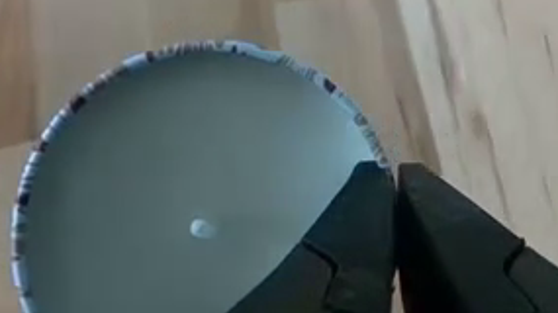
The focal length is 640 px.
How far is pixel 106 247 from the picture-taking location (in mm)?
105

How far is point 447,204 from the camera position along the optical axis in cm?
8.7

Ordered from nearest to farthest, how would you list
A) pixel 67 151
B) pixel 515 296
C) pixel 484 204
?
pixel 515 296 < pixel 67 151 < pixel 484 204

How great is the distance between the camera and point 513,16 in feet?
0.69

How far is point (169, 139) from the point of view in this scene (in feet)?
0.35

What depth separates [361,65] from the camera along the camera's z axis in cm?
21.7

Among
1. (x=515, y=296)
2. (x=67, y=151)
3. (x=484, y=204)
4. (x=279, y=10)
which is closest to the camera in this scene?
(x=515, y=296)

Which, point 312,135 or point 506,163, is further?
point 506,163

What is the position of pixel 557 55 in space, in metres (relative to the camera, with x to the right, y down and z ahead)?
(0.095, -0.034, 0.207)

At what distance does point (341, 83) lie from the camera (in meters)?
0.22

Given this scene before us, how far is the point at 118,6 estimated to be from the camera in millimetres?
234

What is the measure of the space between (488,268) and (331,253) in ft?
0.06

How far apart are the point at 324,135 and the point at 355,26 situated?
4.83 inches

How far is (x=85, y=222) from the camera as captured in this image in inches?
4.08

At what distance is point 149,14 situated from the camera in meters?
0.23

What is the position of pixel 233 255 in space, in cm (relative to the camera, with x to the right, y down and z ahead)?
(-0.7, 1.6, 10.7)

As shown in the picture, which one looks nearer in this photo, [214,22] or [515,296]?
[515,296]

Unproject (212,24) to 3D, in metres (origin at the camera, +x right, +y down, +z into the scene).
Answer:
(-0.024, -0.048, 0.228)

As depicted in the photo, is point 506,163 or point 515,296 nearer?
point 515,296

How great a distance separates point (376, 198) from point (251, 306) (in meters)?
0.03

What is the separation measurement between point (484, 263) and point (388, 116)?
14.4 cm

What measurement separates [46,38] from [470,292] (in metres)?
0.21

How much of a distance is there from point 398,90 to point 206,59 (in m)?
0.12
